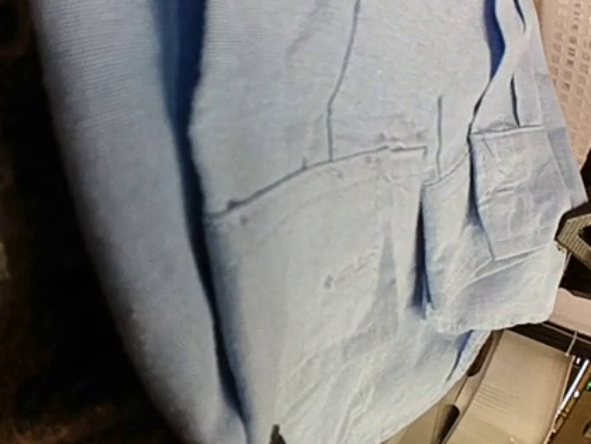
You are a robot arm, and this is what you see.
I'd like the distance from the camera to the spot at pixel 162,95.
6.9 cm

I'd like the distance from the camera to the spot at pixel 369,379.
16.3 cm

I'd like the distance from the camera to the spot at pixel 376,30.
11.7 cm

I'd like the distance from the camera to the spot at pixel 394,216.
14.7 cm

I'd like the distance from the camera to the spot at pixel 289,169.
10.2 cm

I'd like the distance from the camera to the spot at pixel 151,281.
7.4 cm

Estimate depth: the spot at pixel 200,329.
8.6 cm

